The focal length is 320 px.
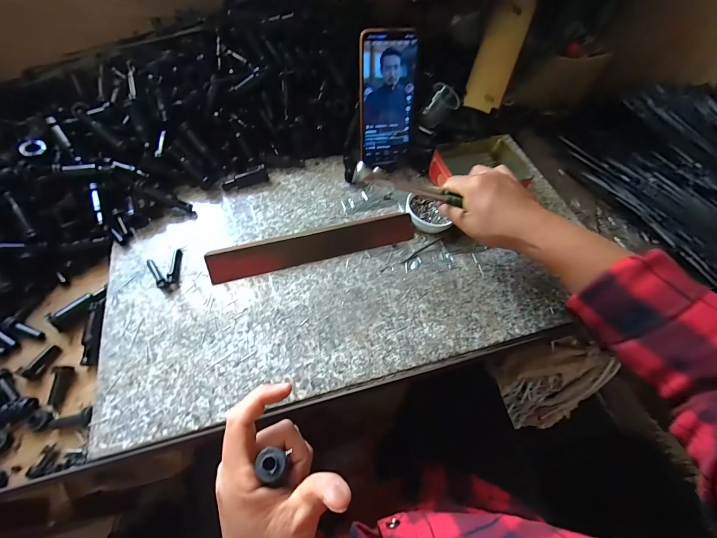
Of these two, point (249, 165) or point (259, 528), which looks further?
point (249, 165)

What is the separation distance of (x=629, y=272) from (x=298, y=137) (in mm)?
429

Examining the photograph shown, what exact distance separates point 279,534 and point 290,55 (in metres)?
0.573

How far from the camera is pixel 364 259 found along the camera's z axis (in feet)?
1.380

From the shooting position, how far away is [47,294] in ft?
1.267

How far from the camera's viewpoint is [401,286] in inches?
15.91

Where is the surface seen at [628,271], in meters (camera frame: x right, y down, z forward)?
(0.228, 0.002, 0.272)

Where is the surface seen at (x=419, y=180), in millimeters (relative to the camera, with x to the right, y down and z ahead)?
(98, -141, 518)

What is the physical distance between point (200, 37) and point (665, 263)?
0.633 meters

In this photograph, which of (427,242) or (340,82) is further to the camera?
(340,82)

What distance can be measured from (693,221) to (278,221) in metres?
0.605

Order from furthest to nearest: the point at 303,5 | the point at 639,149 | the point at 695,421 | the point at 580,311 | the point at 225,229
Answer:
1. the point at 639,149
2. the point at 303,5
3. the point at 225,229
4. the point at 580,311
5. the point at 695,421

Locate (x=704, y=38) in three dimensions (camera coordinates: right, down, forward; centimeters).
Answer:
(60.2, -40.1, 56.2)

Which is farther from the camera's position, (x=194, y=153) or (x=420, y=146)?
(x=420, y=146)

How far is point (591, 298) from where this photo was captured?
11.79 inches

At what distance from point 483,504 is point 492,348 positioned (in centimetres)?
21.3

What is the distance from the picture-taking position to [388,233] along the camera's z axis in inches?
17.35

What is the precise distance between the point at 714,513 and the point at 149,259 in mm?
569

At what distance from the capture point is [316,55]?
49.4 cm

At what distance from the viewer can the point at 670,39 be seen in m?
0.607

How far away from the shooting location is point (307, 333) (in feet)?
1.182

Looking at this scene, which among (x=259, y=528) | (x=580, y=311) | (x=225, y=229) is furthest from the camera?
(x=225, y=229)

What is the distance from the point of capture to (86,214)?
0.408 m
